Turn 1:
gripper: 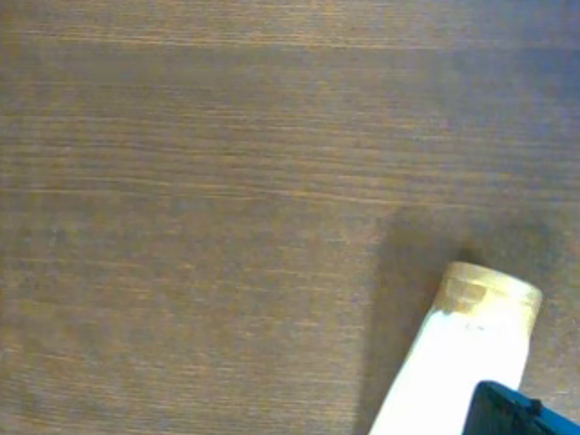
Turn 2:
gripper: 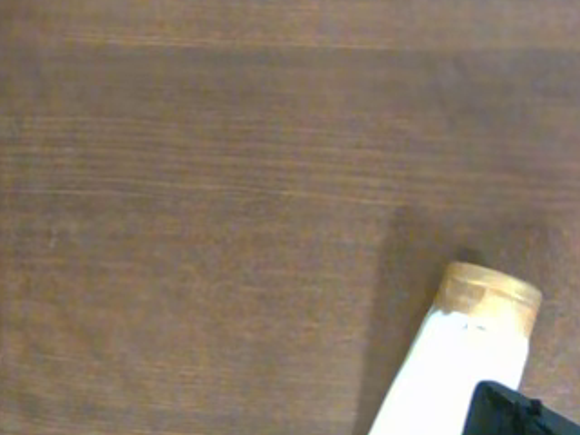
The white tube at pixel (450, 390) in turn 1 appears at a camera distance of 326 millimeters.
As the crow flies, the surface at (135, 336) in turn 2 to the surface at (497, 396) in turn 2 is 287 millimeters.
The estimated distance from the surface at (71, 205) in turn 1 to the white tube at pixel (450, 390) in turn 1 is 246 millimeters.
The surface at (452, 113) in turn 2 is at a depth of 395 millimeters.
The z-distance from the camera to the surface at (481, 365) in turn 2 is 325 millimeters.
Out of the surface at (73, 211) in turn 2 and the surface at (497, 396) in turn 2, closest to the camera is the surface at (497, 396) in turn 2.
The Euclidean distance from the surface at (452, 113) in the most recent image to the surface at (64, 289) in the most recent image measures 269 millimeters.
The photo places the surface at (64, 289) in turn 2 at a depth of 353 millimeters.
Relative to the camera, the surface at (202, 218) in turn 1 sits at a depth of 369 millimeters.
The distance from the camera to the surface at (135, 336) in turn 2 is 349 millimeters.
